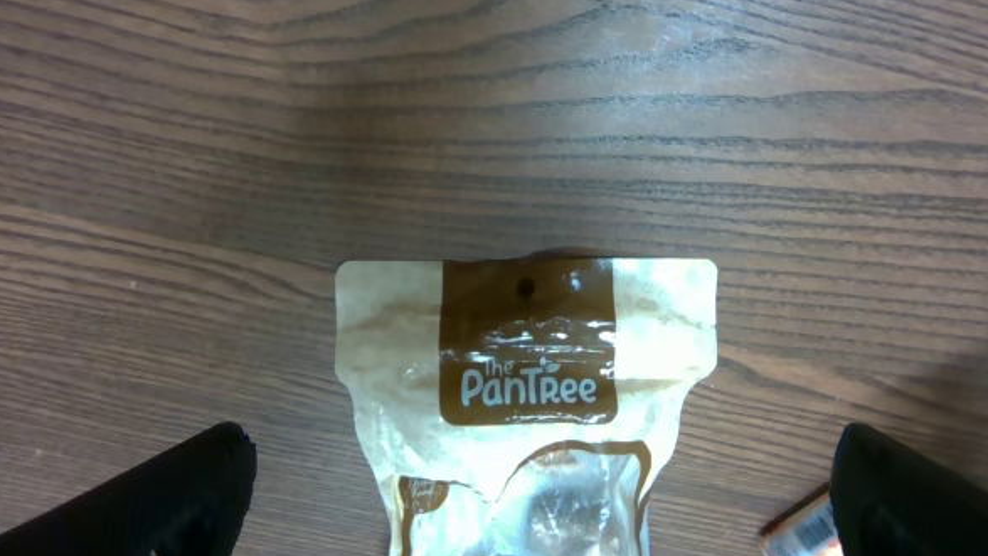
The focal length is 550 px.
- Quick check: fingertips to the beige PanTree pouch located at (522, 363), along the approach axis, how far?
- roughly 0.105 m
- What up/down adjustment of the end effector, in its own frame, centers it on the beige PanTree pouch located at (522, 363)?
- 0.058 m down
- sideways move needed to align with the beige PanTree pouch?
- 0.004 m to the left
